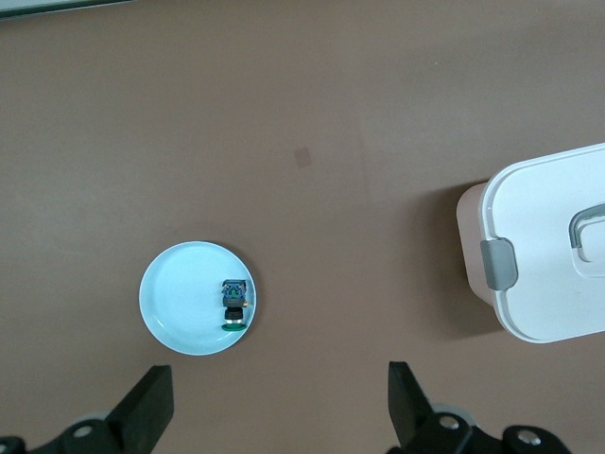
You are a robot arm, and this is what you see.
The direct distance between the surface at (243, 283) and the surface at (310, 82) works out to 33.8 centimeters.
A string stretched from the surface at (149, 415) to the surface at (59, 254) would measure 57.8 centimeters.
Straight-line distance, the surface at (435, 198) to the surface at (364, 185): 12.0 centimeters.
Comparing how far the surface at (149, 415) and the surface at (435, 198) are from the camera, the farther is the surface at (435, 198).
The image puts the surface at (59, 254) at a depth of 59.0 centimeters.
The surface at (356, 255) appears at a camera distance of 60.6 centimeters.
